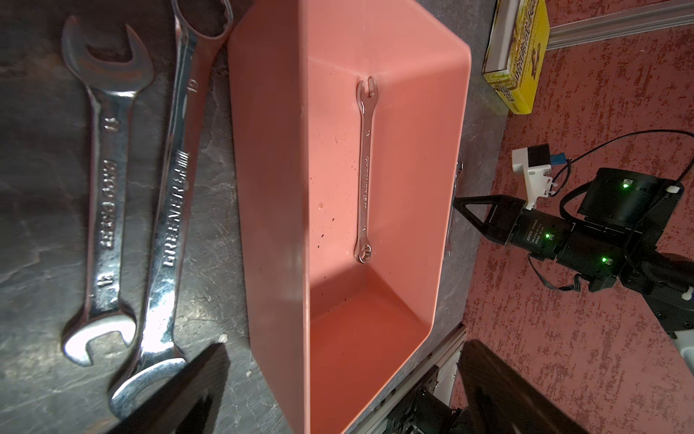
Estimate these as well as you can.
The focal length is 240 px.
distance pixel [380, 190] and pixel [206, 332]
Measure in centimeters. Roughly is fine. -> The straight-line distance between pixel [380, 190] and pixel [206, 332] is 19 centimeters.
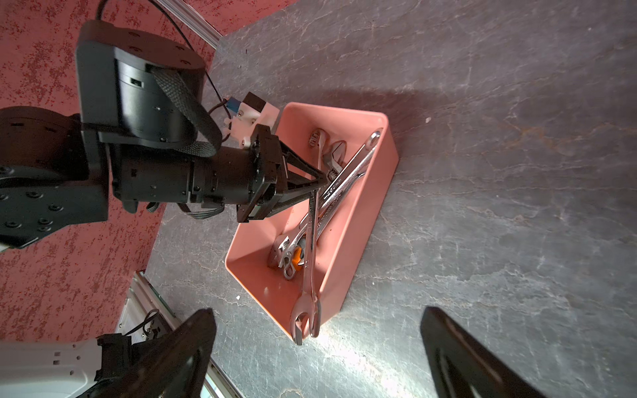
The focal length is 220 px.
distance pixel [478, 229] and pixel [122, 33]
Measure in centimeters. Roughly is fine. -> The straight-line distance between pixel [478, 229] and pixel [122, 33] is 33 centimeters.
